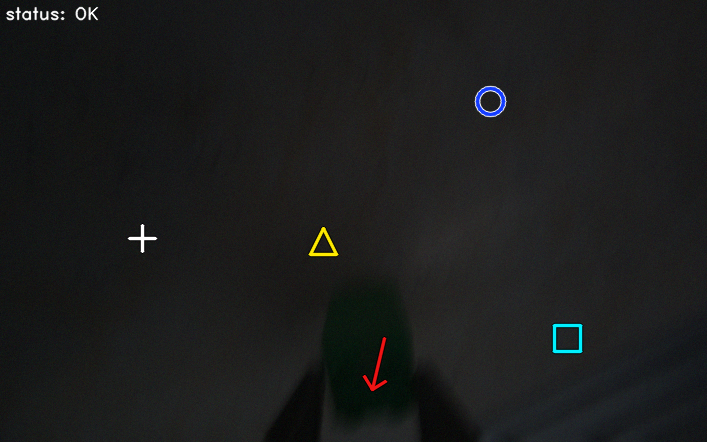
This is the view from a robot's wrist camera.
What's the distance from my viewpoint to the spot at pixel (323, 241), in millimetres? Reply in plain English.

The depth of the spot at pixel (323, 241) is 109 mm.

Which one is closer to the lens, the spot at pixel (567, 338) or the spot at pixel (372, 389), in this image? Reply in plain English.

Checking the spot at pixel (567, 338) against the spot at pixel (372, 389), the one with less depth is the spot at pixel (372, 389).

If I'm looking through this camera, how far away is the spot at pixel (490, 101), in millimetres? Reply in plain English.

Along the camera's viewing axis, the spot at pixel (490, 101) is 98 mm out.

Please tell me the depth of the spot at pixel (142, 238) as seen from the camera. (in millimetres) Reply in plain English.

The distance between the lens and the spot at pixel (142, 238) is 106 mm.

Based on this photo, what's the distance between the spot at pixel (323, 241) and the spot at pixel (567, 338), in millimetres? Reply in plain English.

Taking depth into account, the spot at pixel (323, 241) and the spot at pixel (567, 338) are 133 mm apart.

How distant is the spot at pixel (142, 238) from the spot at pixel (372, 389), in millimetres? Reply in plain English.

The real-world distance between the spot at pixel (372, 389) and the spot at pixel (142, 238) is approximately 111 mm.

